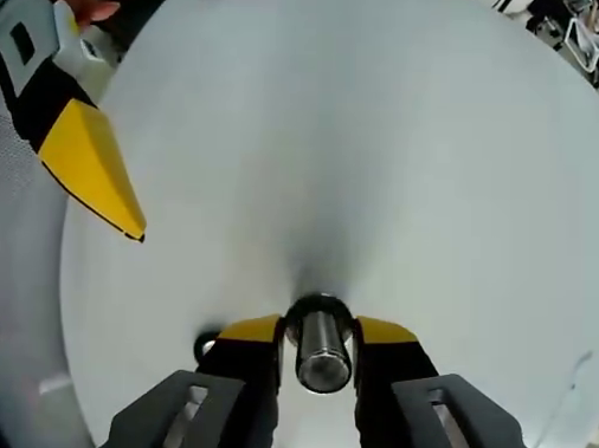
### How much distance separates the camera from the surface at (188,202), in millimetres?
143 millimetres.

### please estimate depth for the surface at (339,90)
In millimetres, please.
145 millimetres.

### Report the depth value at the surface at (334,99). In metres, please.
0.145 metres.

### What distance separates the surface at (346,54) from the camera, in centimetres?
14.8 centimetres.

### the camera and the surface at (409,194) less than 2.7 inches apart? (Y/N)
N.

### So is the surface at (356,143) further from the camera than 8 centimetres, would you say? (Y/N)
Y.

